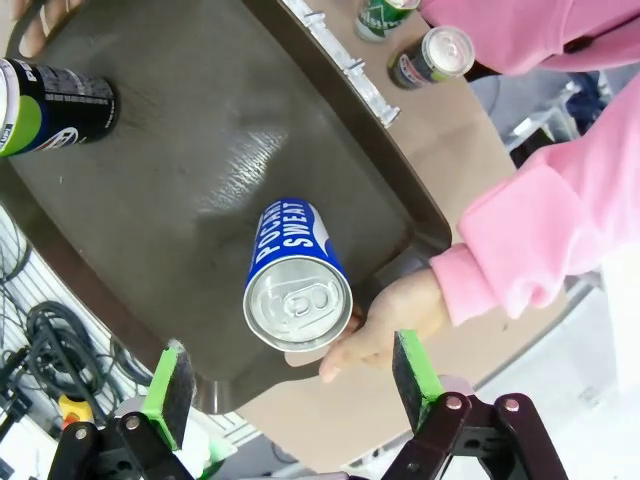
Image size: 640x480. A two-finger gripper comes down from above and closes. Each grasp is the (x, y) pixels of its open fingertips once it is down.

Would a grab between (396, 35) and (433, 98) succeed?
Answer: No

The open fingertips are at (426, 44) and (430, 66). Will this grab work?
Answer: No

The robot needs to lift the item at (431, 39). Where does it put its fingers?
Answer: [[420, 25], [454, 87]]

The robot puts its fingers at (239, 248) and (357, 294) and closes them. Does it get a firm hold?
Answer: Yes

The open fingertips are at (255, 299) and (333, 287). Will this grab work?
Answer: No

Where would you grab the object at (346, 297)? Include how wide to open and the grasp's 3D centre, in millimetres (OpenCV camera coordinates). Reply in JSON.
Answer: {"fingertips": [[230, 301], [357, 271]], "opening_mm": 87, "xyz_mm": [-18, 25, 240]}

